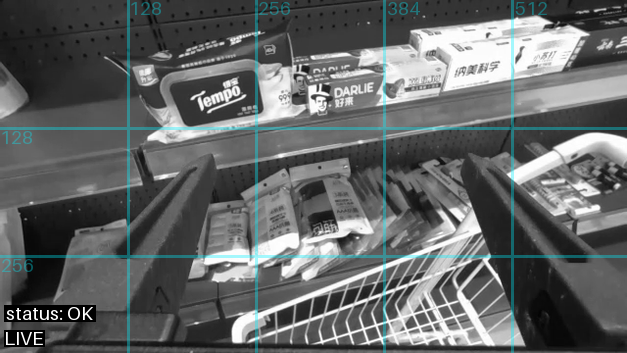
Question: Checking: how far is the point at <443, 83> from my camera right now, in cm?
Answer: From the lens, the point at <443, 83> is about 47 cm away.

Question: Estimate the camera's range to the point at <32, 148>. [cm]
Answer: The distance between the lens and the point at <32, 148> is 40 cm.

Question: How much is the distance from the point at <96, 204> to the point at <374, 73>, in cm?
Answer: The segment joining the point at <96, 204> and the point at <374, 73> has a length of 71 cm.

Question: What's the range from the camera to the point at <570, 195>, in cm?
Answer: The point at <570, 195> appears at a camera distance of 89 cm.

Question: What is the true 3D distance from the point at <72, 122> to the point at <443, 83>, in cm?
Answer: The distance separating the point at <72, 122> and the point at <443, 83> is roughly 53 cm.

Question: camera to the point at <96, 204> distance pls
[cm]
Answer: Along the camera's viewing axis, the point at <96, 204> is 76 cm out.

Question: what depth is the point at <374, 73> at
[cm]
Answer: The point at <374, 73> appears at a camera distance of 43 cm.

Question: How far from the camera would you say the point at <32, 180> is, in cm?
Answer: From the look of it, the point at <32, 180> is 37 cm from the camera.

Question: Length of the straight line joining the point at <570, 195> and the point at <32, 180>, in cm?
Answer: Between the point at <570, 195> and the point at <32, 180>, the distance is 117 cm.

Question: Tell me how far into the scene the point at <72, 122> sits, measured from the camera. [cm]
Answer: The point at <72, 122> appears at a camera distance of 44 cm.

